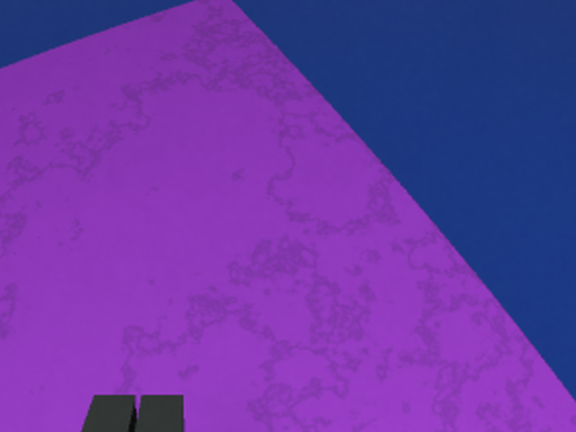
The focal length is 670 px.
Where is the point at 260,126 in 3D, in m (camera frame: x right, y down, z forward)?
(-0.023, -0.076, 0.557)

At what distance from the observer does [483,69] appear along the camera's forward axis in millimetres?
1966

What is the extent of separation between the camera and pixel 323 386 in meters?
0.41

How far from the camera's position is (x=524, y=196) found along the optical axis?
5.434 feet

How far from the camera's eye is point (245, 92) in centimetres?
58.2

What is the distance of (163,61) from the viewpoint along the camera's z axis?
0.61 meters

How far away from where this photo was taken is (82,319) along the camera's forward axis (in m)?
0.44

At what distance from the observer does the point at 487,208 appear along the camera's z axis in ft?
5.34

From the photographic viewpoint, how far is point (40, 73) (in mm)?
597

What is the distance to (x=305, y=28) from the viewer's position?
2.06m

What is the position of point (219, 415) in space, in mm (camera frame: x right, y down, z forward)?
(-41, 124, 400)
